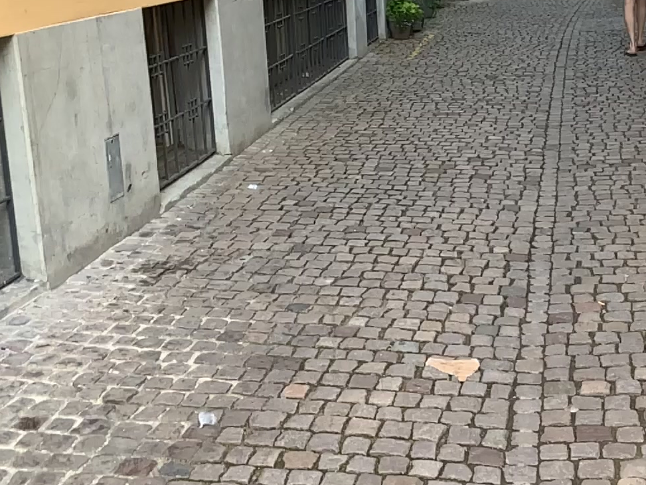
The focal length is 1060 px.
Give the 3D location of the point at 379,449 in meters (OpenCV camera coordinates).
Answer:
(0.17, 0.59, 3.10)

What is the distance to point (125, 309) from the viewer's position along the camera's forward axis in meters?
4.21

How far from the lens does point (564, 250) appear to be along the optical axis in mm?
4676

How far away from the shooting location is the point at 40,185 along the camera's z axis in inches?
174

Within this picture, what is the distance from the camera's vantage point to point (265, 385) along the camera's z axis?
353 centimetres

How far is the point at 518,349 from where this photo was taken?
146 inches

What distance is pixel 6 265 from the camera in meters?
4.43

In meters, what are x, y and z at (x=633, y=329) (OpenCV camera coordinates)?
(1.12, 0.32, 3.77)

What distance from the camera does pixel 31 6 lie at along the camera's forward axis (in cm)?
426

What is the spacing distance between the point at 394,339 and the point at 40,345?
1.25 metres

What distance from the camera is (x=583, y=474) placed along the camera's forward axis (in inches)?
114

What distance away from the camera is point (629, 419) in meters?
3.15

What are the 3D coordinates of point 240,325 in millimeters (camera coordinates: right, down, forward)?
(-302, 303, 4026)
